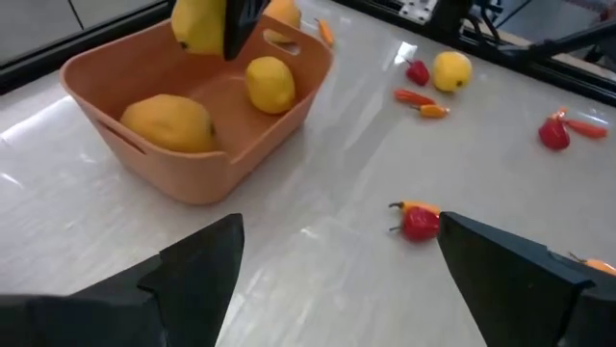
Which way must you shift to be aligned with the shallow orange plastic bin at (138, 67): left or right?
a. left
b. right
=> a
Operator question: is the fruit at (167, 119) on the right of the gripper?
a. Yes
b. No
=> b
What is the forward (approach-axis) distance from the jaw tips to the fruit at (167, 119)?
a. 0.036m
b. 0.091m
c. 0.057m
d. 0.145m
=> d
From the jaws, how far left or right is the red pepper at (418, 73)?
a. left by 0.140m
b. right by 0.140m
=> b
How far ahead, along the approach direction, is the red pepper at (418, 73) from the gripper fingers?
a. 0.712m
b. 0.187m
c. 0.365m
d. 0.096m
=> c
up/down in my cam frame to face the shallow orange plastic bin
a. down
b. up
=> b
How far in front of the tool tip does the shallow orange plastic bin sit along the tool axis, ignoring sideways offset?
a. 0.573m
b. 0.335m
c. 0.196m
=> c
